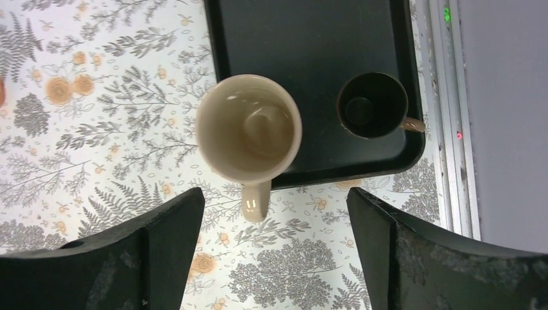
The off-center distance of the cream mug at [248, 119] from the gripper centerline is 0.036 metres to the left.
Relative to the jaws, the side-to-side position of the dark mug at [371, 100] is 0.117 metres to the right.
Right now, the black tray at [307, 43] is 0.270 metres from the gripper tips.
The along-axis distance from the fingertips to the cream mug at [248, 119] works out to 0.194 metres.
